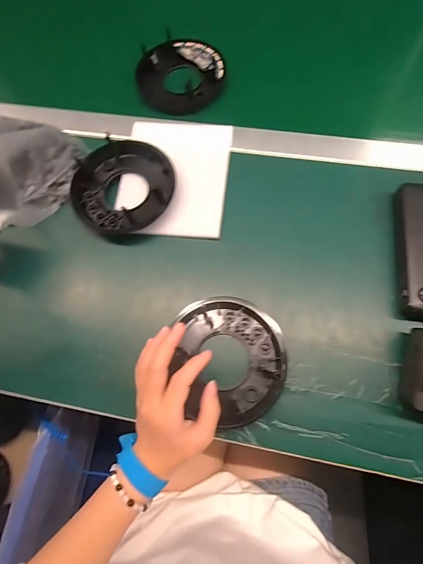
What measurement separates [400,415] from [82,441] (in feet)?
1.63

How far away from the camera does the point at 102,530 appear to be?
0.29 m

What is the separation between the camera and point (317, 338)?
340 millimetres

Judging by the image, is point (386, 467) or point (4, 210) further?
point (4, 210)

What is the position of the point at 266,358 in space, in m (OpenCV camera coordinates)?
(0.059, 0.081, 0.335)

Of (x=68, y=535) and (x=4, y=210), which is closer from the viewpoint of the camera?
(x=68, y=535)

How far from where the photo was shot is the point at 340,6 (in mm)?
575

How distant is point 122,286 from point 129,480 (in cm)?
27.5

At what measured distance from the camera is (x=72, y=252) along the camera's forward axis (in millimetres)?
442

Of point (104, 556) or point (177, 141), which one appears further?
point (177, 141)

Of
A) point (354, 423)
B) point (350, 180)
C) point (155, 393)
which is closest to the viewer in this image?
point (155, 393)

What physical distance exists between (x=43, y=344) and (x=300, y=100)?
0.66 m

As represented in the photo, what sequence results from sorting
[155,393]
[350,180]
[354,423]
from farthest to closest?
[350,180] > [354,423] > [155,393]

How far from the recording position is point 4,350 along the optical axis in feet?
1.38

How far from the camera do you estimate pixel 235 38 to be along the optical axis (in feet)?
2.03

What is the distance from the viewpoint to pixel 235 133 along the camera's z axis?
420 mm

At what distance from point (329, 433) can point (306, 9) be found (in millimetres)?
717

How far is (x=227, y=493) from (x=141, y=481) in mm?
174

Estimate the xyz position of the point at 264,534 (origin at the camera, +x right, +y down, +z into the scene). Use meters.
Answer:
(0.061, 0.292, 0.366)

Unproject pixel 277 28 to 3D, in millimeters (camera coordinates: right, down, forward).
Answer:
(127, -490, 609)

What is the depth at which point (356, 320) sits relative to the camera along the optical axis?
0.34 meters

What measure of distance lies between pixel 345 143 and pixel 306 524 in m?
0.47

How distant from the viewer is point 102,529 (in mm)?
292
